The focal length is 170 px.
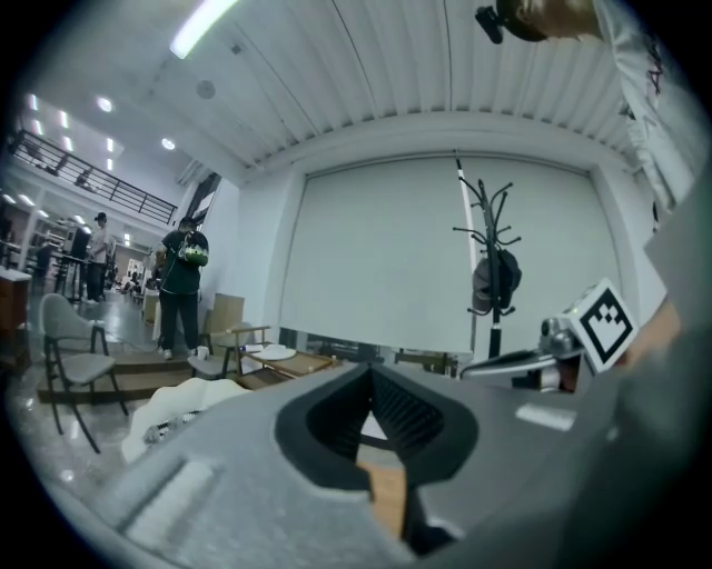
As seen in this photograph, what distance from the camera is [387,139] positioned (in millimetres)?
1355

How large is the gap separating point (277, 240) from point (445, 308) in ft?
5.409

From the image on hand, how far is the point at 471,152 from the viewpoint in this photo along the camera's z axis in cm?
124.7

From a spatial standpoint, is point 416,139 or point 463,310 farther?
point 416,139

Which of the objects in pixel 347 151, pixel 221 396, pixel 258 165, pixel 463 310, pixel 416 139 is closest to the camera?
pixel 221 396

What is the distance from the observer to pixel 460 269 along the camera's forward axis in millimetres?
1170

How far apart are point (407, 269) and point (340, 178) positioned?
127.8 cm

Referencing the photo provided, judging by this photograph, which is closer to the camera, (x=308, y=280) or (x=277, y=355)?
(x=277, y=355)

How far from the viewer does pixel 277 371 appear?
120.3 cm

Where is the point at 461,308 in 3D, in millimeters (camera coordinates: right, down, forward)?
(725, 202, 1122)

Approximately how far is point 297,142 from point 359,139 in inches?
34.87

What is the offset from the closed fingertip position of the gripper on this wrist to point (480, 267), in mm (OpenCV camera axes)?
(581, -121, 630)

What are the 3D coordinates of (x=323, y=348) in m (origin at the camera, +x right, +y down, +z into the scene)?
(-0.445, 0.779, 1.832)

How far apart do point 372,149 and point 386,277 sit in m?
1.355

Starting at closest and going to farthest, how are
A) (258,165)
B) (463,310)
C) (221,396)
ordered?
(221,396) → (463,310) → (258,165)

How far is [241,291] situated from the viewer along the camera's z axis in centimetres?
160.0

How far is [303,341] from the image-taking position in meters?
1.880

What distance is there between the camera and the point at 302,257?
165.6 centimetres

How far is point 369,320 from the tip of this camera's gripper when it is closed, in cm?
124.0

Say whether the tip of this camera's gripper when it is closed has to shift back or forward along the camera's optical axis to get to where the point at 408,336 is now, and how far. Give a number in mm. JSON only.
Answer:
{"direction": "forward", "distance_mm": 1095}

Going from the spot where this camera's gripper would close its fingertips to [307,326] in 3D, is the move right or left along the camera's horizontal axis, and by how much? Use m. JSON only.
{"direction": "left", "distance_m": 0.512}

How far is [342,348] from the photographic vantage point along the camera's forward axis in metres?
1.631

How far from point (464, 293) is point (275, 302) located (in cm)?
168.6

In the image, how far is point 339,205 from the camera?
5.339ft

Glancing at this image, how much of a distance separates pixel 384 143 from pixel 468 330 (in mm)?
1854

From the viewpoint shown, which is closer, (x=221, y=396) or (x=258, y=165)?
(x=221, y=396)

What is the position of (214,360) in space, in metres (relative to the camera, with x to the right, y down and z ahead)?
(-1.221, 0.662, 1.049)
